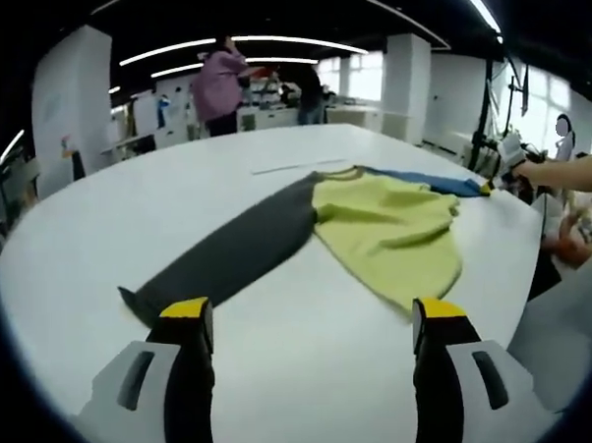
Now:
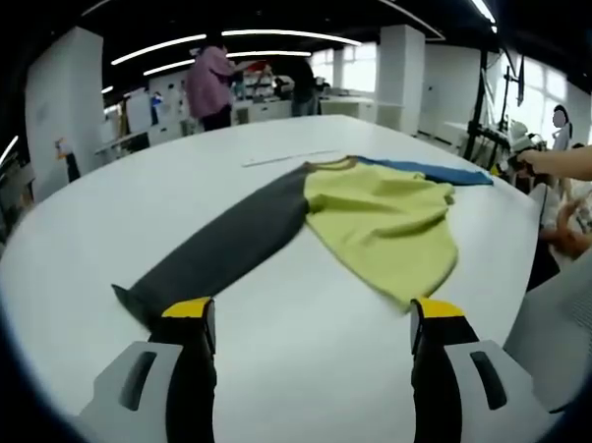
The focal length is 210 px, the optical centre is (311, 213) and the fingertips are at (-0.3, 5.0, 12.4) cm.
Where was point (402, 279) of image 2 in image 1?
[407, 289]
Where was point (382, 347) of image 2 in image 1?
[386, 353]
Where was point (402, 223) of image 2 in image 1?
[408, 234]
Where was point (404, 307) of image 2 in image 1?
[410, 317]
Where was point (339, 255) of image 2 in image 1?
[347, 265]
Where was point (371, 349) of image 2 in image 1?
[375, 354]
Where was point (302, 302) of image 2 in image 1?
[310, 309]
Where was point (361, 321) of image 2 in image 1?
[367, 328]
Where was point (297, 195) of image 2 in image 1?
[305, 205]
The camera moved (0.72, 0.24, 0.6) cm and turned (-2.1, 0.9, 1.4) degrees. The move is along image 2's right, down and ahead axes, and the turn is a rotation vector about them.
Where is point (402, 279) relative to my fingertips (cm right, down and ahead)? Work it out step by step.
In image 1: (407, 289)
Lens distortion: too large to triangulate
Estimated depth ≈ 20.9 cm
Right of the camera ≈ 10.0 cm
Down from the camera ≈ 7.4 cm
From the fingertips = (right, down, depth) - fingertips = (10.0, 7.4, 20.9) - (-0.3, 5.0, 12.4) = (10.3, 2.4, 8.5) cm
Would the fingertips close on that exact spot? no
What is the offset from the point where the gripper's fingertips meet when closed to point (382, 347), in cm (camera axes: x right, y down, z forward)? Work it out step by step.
In image 1: (386, 353)
Lens distortion: too large to triangulate
Estimated depth ≈ 14.9 cm
Right of the camera ≈ 6.2 cm
Down from the camera ≈ 11.8 cm
From the fingertips = (right, down, depth) - fingertips = (6.2, 11.8, 14.9) - (-0.3, 5.0, 12.4) = (6.5, 6.8, 2.5) cm
Would the fingertips close on that exact spot? no
